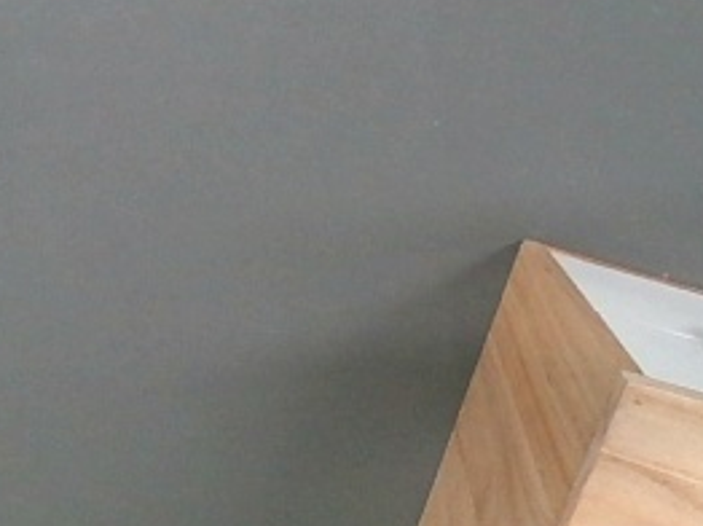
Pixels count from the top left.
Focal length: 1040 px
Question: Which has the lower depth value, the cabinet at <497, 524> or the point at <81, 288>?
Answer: the cabinet at <497, 524>

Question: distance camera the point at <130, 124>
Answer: 58.1cm

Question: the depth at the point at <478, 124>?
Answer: 58.8cm

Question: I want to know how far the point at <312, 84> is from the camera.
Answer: 57.8cm

